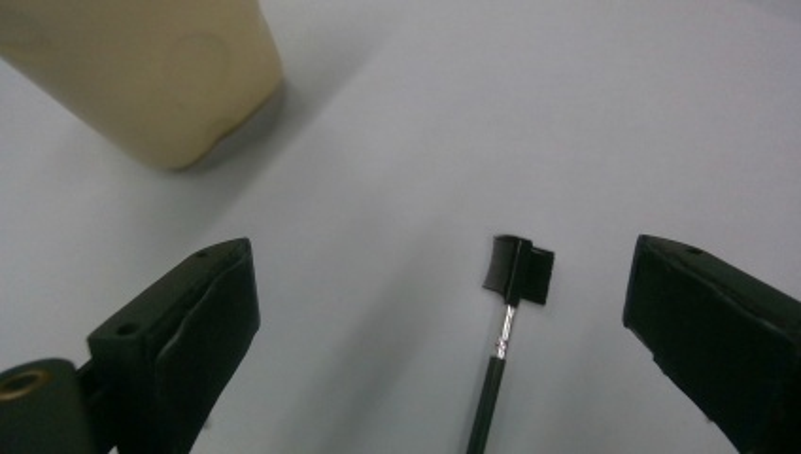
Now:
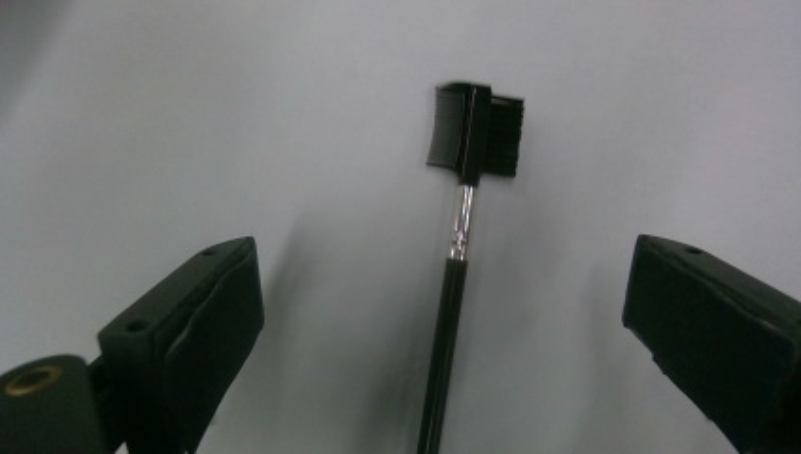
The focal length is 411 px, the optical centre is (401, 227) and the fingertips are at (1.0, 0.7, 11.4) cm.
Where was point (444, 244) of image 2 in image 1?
[490, 346]
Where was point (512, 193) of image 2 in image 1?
[543, 316]
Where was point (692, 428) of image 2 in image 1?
out of view
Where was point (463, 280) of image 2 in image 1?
[502, 375]
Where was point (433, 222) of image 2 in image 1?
[483, 328]
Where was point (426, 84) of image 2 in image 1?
[487, 234]
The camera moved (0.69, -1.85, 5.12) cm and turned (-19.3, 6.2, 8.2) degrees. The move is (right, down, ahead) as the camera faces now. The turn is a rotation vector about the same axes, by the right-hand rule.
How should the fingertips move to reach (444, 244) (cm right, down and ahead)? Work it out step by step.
In image 1: (490, 346)
Lens distortion: small
Without the rotation = (490, 346) rotated by (19.3, -6.2, -8.2) degrees = (447, 194)
Disparity in y = 194 - 244 = -50 px
Pixels from centre = 194 - 227 = -33 px
Depth = (focal length · move down - pixels from centre · move ahead) / disparity = (411 · (-1.85) - (-33) · 5.12) / (-50) = (-760.35 - (-168.96)) / (-50) = -591.39 / (-50) = 11.8 cm
Right of the camera = (x - centre x) · depth / focal length = (444 - 401) · 11.8 / 411 = 1.2 cm
Down from the camera = (y - centre y) · depth / focal length = (244 - 227) · 11.8 / 411 = 0.5 cm
Offset = (right, down, depth) - fingertips = (1.2, 0.5, 11.8) - (1.0, 0.7, 11.4) = (0.2, -0.2, 0.4) cm
Is that point where the fingertips would close? yes
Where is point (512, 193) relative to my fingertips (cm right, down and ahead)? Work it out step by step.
In image 1: (543, 316)
Lens distortion: small
Without the rotation = (543, 316) rotated by (19.3, -6.2, -8.2) degrees = (495, 158)
Disparity in y = 158 - 193 = -35 px
Pixels from centre = 158 - 227 = -69 px
Depth = (focal length · move down - pixels from centre · move ahead) / disparity = (411 · (-1.85) - (-69) · 5.12) / (-35) = (-760.35 - (-353.28)) / (-35) = -407.07 / (-35) = 11.6 cm
Right of the camera = (x - centre x) · depth / focal length = (512 - 401) · 11.6 / 411 = 3.1 cm
Down from the camera = (y - centre y) · depth / focal length = (193 - 227) · 11.6 / 411 = -1.0 cm
Offset = (right, down, depth) - fingertips = (3.1, -1.0, 11.6) - (1.0, 0.7, 11.4) = (2.1, -1.7, 0.2) cm
Is that point where the fingertips would close? maybe
